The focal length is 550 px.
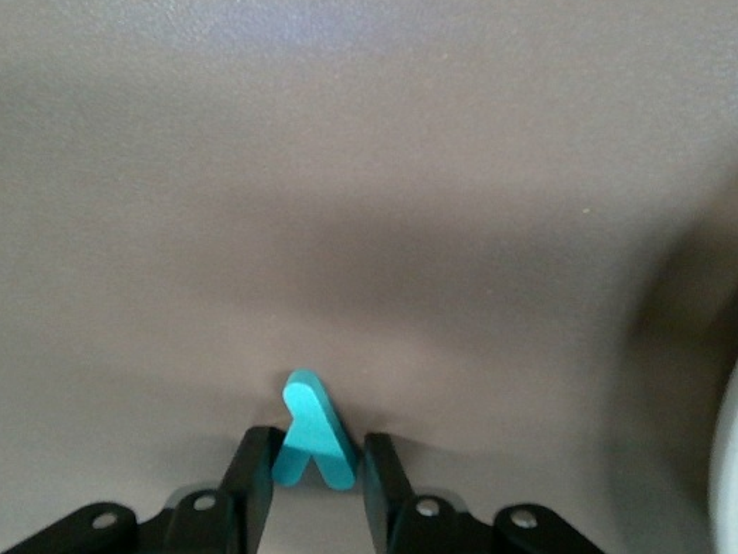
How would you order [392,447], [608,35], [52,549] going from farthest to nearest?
[392,447] > [608,35] > [52,549]

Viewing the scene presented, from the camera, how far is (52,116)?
0.434ft

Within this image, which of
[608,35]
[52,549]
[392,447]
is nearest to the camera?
[52,549]

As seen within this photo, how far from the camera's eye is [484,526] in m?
0.11

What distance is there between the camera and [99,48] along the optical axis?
0.418 ft

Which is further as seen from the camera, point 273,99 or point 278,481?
point 278,481

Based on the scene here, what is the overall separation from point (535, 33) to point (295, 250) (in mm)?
76

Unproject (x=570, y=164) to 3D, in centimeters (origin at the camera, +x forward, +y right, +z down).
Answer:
(13.0, 4.8, -2.7)

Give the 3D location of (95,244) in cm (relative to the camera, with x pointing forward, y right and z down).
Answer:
(14.1, -7.2, -0.9)

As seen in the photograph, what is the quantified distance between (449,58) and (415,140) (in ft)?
0.07

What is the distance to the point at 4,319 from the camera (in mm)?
149

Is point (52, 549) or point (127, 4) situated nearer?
point (52, 549)

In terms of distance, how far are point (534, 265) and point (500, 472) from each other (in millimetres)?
61

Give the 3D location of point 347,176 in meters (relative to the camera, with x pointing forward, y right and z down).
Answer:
(0.134, -0.005, -0.025)

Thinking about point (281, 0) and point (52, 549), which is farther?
point (281, 0)

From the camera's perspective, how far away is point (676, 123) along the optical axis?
0.13 m

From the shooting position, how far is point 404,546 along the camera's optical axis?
4.04 inches

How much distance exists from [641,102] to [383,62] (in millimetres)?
60

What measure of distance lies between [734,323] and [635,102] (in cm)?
6.2

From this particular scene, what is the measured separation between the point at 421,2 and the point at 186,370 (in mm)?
112

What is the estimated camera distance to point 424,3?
0.400 feet

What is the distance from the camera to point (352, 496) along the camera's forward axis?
16.0cm

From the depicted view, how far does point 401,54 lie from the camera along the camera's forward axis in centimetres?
12.5
